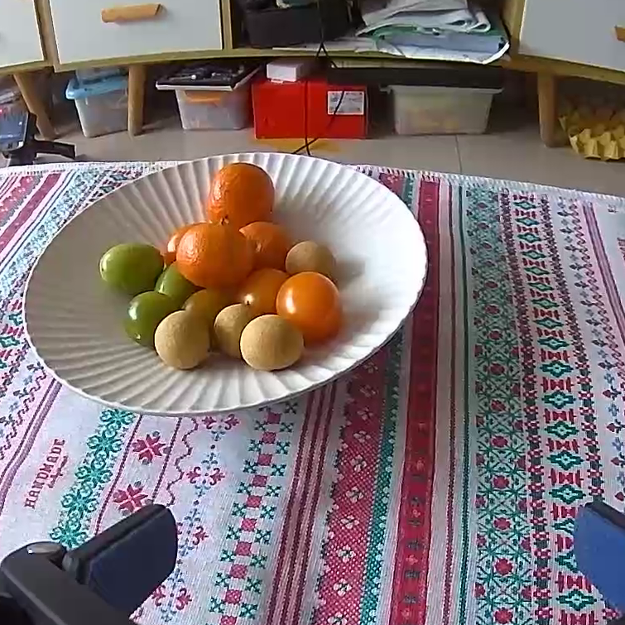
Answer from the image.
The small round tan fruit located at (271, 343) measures 0.027 m across.
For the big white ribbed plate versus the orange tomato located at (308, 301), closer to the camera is the orange tomato.
